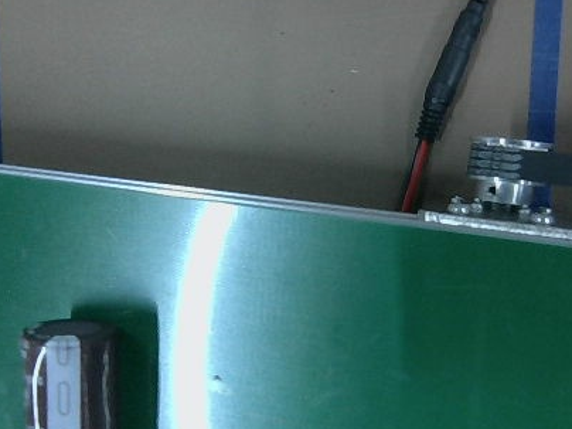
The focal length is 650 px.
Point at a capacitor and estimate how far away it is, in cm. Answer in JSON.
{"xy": [68, 354], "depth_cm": 21.1}
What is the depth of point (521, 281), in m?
0.192
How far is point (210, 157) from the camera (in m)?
0.280
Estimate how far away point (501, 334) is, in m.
0.196
